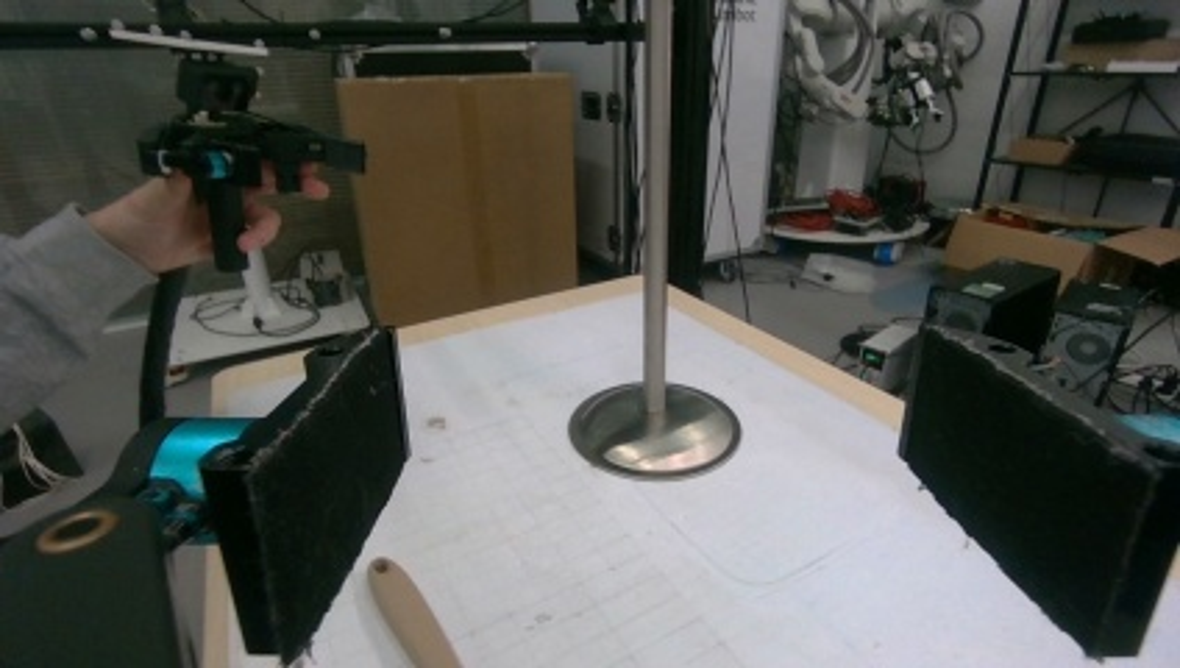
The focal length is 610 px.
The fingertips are 24 centimetres off the tabletop.
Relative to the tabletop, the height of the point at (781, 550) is 0 centimetres.
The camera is 29 centimetres above the tabletop.
